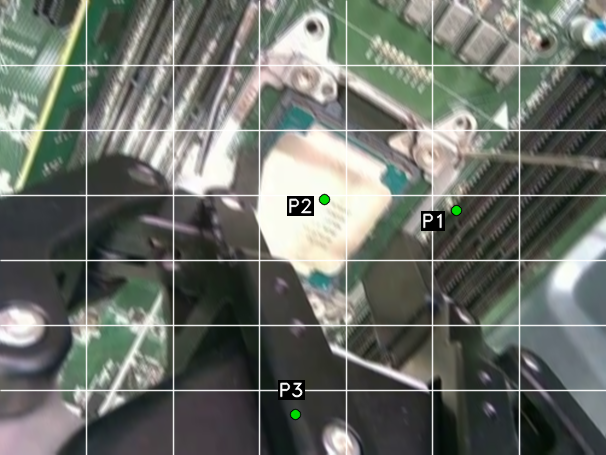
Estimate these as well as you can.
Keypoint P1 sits 17.0 cm from the camera.
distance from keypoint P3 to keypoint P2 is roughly 10.5 cm
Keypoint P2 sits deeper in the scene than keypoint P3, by 9.9 cm.
